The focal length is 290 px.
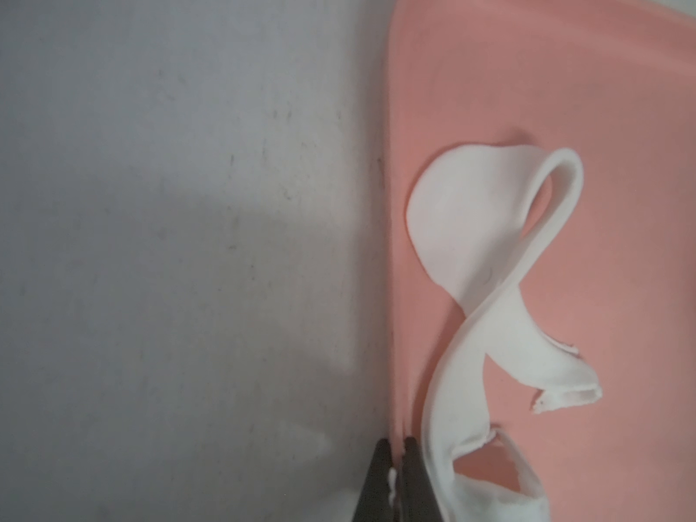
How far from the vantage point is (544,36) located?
10.1 cm

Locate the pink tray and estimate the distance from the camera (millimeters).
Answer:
[529,90], 100 millimeters

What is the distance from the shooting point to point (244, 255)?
87 mm

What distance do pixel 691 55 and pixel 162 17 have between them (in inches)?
7.93

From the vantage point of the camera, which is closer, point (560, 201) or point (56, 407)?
point (56, 407)

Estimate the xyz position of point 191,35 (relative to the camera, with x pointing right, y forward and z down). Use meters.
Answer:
(-0.040, 0.083, -0.055)

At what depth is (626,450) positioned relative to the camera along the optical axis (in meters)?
0.110

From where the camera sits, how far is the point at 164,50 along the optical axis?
0.082 m

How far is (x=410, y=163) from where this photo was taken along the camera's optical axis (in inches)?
3.55

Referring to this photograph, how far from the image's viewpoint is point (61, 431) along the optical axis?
0.079 metres

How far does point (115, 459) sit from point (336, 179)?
0.303ft

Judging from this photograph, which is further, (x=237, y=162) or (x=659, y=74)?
(x=659, y=74)

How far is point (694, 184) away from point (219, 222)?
200 millimetres

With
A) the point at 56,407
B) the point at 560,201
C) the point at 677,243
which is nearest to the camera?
the point at 56,407

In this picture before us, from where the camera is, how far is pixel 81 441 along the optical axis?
0.080m

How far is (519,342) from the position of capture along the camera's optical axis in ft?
0.317

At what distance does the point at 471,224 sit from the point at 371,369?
0.054m

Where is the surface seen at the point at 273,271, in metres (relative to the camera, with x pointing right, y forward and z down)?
(-0.021, 0.089, 0.003)
